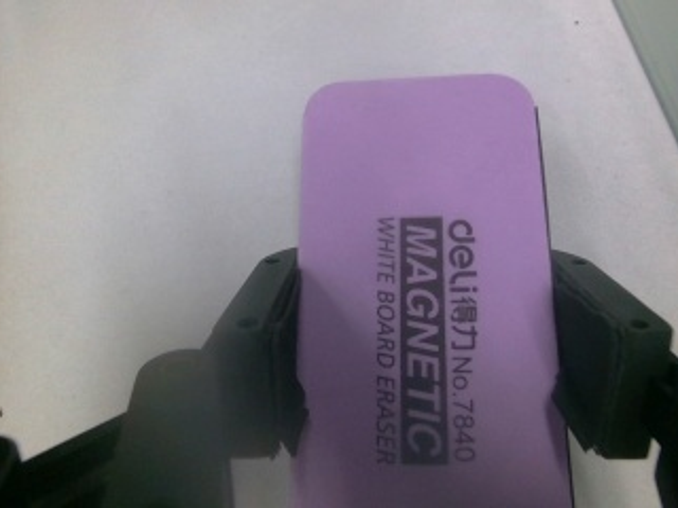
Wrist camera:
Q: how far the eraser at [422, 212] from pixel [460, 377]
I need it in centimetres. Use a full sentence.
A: The direct distance between the eraser at [422, 212] and pixel [460, 377] works out to 2.8 centimetres.
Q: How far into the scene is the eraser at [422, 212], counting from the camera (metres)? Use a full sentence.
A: The range from the camera to the eraser at [422, 212] is 0.079 metres.
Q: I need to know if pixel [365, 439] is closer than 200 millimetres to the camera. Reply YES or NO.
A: YES
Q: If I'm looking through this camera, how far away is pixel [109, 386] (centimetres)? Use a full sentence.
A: Pixel [109, 386] sits 12.2 centimetres from the camera.
